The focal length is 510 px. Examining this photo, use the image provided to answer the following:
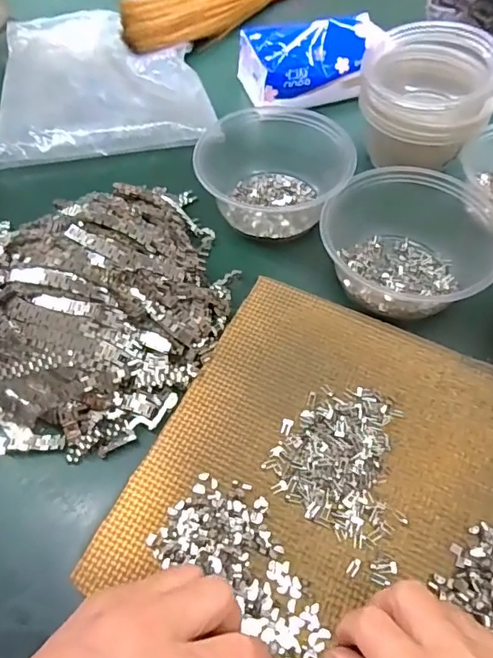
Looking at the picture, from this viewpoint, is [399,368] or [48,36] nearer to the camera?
[399,368]

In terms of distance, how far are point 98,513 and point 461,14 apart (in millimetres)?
594

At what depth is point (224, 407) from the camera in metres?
0.368

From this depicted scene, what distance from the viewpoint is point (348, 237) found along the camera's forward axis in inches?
17.45

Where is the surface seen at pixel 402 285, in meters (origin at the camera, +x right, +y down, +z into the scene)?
(0.124, -0.034, 0.410)

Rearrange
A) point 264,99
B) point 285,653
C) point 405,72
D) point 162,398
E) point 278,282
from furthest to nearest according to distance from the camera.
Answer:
point 264,99 → point 405,72 → point 278,282 → point 162,398 → point 285,653

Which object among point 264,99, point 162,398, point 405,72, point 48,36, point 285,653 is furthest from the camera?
point 48,36

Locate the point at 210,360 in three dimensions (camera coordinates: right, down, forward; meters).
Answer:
(-0.028, 0.024, 0.387)

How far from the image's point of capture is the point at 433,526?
0.322 metres

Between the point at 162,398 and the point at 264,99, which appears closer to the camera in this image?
the point at 162,398

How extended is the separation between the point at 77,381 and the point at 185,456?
0.299ft

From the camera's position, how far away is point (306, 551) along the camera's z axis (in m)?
0.313

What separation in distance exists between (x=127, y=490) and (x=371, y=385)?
0.186 meters

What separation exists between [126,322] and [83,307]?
3.2 cm

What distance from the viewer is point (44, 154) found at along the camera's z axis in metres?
0.512

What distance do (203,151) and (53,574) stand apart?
0.350m

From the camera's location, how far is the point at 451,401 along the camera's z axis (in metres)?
0.370

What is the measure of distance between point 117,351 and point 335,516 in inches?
7.26

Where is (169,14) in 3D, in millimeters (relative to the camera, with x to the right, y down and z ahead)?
(-89, -365, 590)

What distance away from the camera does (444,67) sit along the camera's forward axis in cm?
46.4

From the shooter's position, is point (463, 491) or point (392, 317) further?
point (392, 317)

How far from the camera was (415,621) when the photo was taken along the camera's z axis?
245 mm

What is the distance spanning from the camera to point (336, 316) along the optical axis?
1.342 ft
